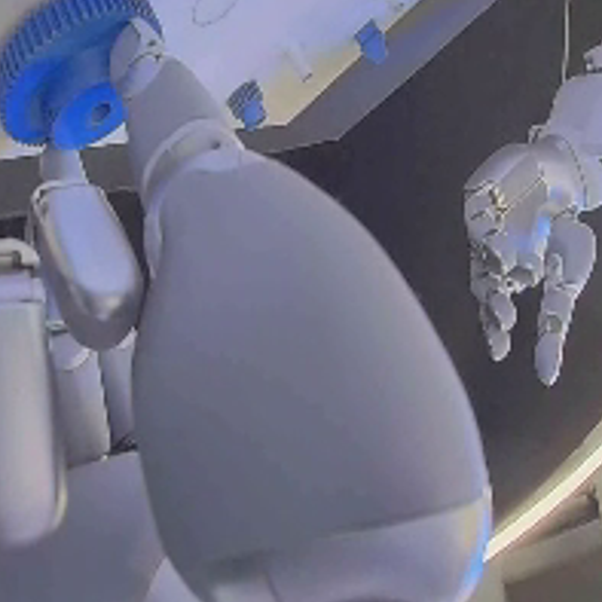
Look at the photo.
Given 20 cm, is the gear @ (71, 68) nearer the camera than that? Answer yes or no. Yes
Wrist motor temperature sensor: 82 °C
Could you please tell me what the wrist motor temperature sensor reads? The wrist motor temperature sensor reads 82 °C.
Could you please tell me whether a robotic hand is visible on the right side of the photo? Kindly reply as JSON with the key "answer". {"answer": "yes"}
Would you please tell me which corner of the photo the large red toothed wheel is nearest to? The large toothed wheel is actually blue, and it is nearest to the top left corner.
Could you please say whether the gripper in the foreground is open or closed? Closed around an object
